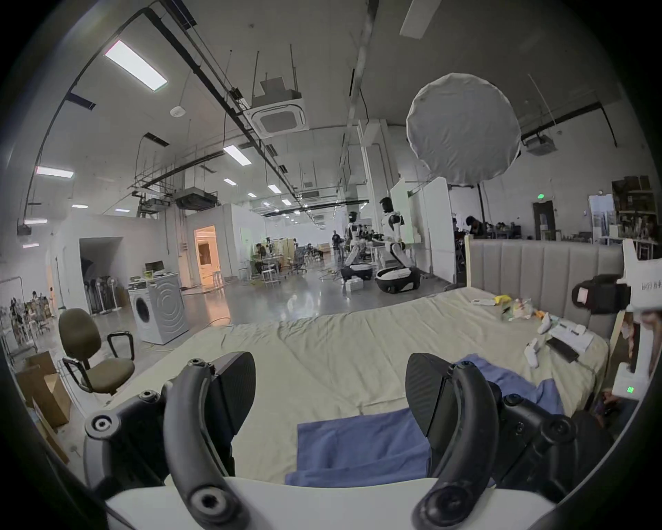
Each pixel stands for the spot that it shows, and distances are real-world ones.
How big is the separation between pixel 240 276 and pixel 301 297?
3991mm

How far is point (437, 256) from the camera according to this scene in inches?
128.90

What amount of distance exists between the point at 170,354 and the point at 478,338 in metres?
1.507

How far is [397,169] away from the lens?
580.0cm

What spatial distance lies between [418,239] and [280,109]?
3567mm

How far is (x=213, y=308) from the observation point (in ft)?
12.007

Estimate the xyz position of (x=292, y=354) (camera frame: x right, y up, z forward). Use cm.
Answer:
(-16.7, -37.7, 77.5)

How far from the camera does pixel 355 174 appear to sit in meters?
7.307

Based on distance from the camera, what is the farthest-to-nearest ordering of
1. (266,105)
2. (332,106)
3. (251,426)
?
(332,106) → (266,105) → (251,426)

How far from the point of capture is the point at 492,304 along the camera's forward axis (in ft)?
2.798

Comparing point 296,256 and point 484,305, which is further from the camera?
point 296,256

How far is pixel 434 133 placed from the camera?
1.025 metres

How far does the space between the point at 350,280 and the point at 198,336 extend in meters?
3.094

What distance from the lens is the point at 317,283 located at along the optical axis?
4910mm

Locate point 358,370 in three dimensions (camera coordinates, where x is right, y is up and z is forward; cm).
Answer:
(9.5, -36.3, 61.8)

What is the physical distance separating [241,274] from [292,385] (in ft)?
22.692

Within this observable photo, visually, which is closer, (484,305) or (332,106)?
(484,305)

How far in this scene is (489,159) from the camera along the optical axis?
948 mm

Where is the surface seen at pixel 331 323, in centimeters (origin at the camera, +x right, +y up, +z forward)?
(-0.1, -32.5, 108.7)

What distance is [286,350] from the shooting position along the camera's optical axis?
2.663 feet

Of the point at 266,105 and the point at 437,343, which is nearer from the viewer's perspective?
the point at 437,343

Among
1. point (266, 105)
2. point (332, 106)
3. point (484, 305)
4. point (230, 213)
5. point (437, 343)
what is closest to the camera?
point (437, 343)

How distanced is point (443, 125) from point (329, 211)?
6.962 meters
